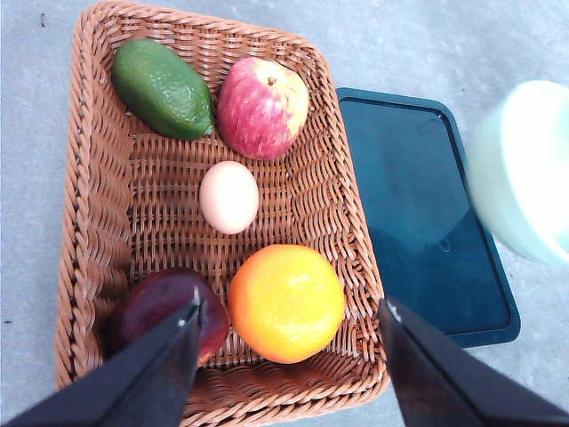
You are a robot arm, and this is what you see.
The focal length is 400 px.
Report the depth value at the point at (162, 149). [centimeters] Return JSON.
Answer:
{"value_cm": 32.6}
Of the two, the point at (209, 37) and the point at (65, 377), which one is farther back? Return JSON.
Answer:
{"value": "point at (209, 37)"}
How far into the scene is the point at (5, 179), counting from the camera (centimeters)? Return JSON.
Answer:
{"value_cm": 28.6}
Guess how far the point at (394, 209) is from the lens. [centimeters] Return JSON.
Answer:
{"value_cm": 39.8}
